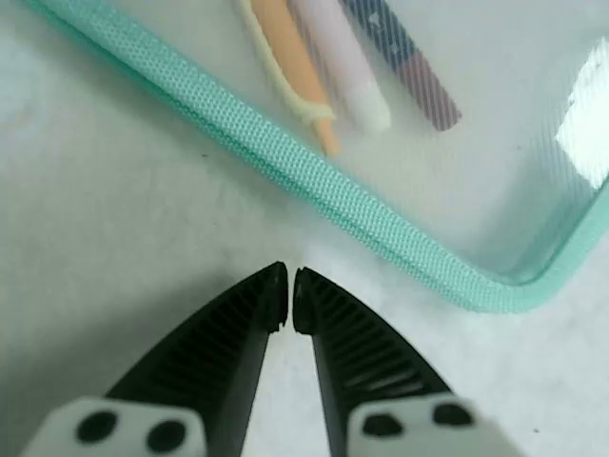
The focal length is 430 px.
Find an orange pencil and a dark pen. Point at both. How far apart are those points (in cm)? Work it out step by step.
Orange pencil: pixel (297, 71), depth ≈ 14.9 cm
Dark pen: pixel (404, 56), depth ≈ 15.7 cm
Gap in the image plane ≈ 4.0 cm
Depth gap = 15.7 - 14.9 = 0.8 cm
Straight-line distance = sqrt(gap in the image plane^2 + depth gap^2) = sqrt(4.0^2 + 0.8^2) = 4.1 cm
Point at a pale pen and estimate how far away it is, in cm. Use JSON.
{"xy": [344, 81], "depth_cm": 15.1}
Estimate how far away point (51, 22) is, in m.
0.14
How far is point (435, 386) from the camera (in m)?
0.09
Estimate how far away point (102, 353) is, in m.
0.13
